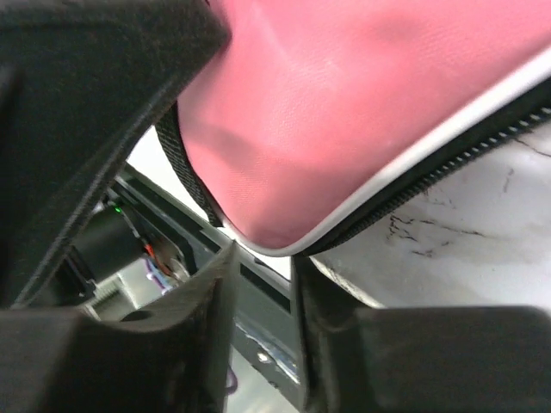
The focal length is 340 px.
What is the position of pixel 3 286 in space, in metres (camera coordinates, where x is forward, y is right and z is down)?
(0.074, -0.061, 0.018)

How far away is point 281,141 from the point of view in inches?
2.97

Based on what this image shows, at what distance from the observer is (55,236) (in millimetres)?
72

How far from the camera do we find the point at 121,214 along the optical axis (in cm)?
32.2

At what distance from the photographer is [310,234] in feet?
0.293

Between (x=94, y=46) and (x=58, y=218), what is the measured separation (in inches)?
1.47

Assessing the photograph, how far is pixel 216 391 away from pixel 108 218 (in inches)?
10.44

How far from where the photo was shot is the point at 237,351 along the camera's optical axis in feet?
1.039

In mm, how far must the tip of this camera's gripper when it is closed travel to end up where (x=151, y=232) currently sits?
199

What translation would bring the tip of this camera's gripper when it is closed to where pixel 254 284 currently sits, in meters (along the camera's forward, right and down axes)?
(0.068, -0.009, 0.029)

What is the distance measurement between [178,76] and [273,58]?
20mm

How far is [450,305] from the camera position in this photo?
0.353 ft

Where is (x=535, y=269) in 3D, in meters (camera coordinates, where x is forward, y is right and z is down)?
(0.082, 0.063, 0.015)

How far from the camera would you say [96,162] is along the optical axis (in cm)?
7.1

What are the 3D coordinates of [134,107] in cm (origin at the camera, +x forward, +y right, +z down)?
(6.8, -2.9, -2.0)

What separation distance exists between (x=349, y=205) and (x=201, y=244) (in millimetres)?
189

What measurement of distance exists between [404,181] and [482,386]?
0.043 m

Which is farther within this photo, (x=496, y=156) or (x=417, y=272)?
(x=417, y=272)

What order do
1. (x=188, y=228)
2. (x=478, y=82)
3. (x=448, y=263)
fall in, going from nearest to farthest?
(x=478, y=82) < (x=448, y=263) < (x=188, y=228)

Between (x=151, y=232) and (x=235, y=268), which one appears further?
(x=151, y=232)

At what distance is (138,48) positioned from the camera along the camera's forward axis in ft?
0.199

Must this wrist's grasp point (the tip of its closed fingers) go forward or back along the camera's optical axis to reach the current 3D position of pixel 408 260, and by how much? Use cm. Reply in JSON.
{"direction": "back", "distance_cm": 3.8}

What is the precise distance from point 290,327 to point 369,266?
100 mm

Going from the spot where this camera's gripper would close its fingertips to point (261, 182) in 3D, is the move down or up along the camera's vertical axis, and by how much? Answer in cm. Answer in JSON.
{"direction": "up", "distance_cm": 2.6}

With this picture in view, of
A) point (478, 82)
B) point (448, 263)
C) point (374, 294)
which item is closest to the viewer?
point (478, 82)

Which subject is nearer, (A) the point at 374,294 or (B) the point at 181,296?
(B) the point at 181,296

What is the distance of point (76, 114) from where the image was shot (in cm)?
6.3
